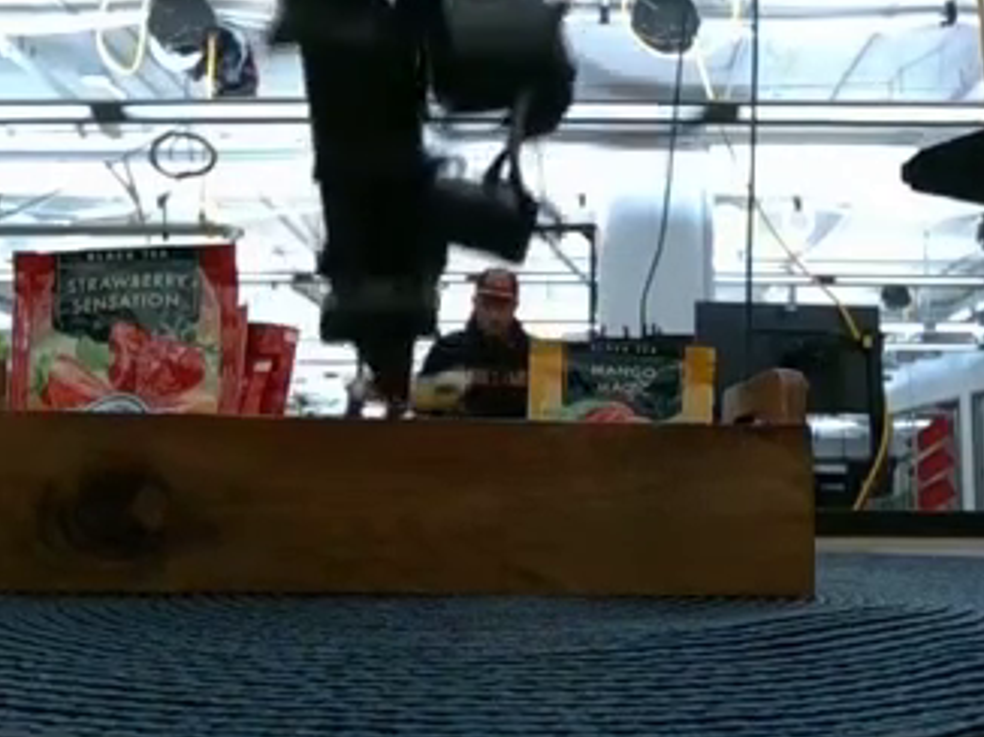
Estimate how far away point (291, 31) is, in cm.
45.9
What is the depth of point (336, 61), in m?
0.465
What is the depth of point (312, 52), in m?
0.470
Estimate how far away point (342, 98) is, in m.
0.472
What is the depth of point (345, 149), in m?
0.481
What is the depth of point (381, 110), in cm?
47.6
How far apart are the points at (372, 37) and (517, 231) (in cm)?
11.6
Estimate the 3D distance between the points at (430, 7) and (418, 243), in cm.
12.0
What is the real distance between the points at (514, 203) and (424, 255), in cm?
5.7
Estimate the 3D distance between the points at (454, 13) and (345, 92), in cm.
6.9
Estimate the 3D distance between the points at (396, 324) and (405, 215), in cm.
7.7
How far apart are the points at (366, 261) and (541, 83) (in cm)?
12.7
